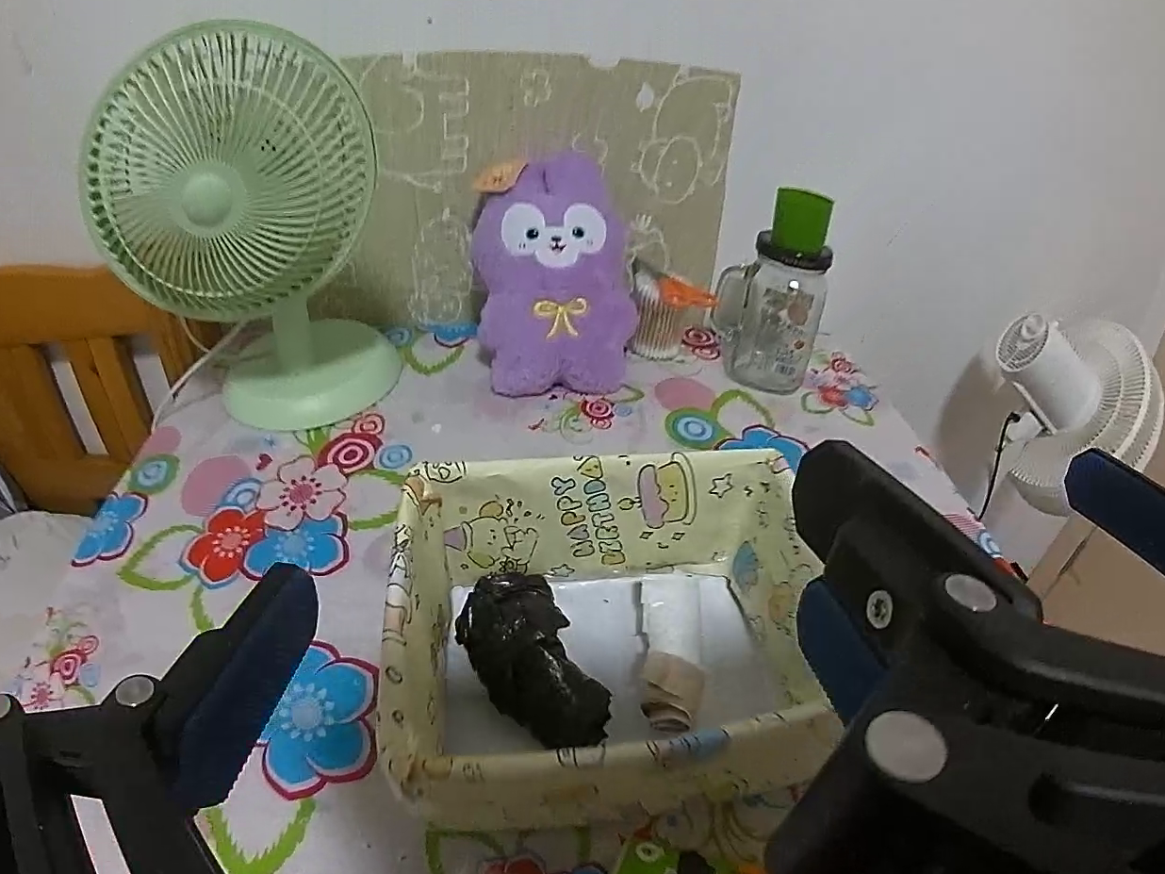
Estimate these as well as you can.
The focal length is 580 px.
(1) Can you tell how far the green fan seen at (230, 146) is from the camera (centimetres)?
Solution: 28.6
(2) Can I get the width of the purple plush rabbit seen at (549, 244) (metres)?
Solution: 0.124
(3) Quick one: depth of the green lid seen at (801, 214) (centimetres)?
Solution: 44.0
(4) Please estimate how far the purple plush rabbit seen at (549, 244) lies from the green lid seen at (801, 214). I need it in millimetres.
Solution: 217
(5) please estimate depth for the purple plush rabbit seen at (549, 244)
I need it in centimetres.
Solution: 47.7
